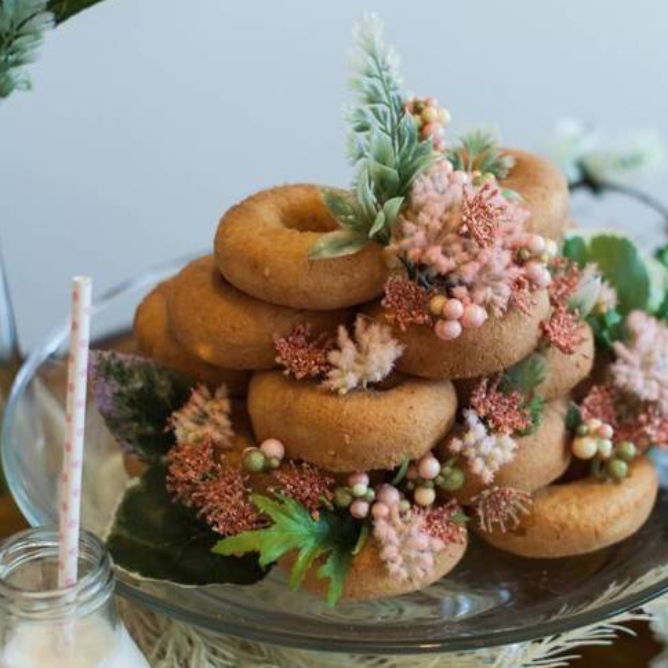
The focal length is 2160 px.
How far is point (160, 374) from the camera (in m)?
0.820
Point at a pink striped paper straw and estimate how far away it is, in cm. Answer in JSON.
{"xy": [73, 429], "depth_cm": 67.4}
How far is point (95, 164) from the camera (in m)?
1.245
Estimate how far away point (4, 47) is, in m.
0.769
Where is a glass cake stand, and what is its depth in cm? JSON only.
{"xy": [443, 606], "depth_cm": 80.5}
